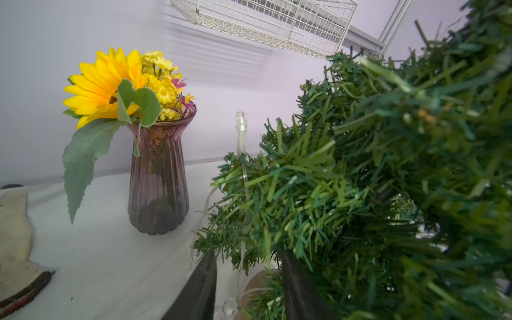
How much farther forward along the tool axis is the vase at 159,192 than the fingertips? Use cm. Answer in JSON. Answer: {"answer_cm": 16.2}
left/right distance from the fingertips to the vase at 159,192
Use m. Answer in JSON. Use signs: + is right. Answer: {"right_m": -0.143}
